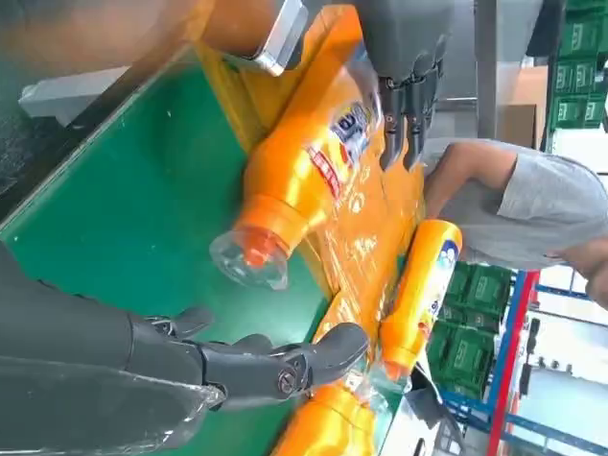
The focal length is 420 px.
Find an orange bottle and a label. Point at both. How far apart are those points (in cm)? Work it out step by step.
Orange bottle: at (303, 162), depth ≈ 29.7 cm
Label: at (447, 256), depth ≈ 64.9 cm
Difference across the image ≈ 27.5 cm
Depth difference = 64.9 − 29.7 = 35.2 cm
Distance = √(difference across the image² + depth difference²) = √(27.5² + 35.2²) = 44.7 cm
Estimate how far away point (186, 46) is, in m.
0.27
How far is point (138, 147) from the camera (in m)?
0.25
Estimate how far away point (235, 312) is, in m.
0.36
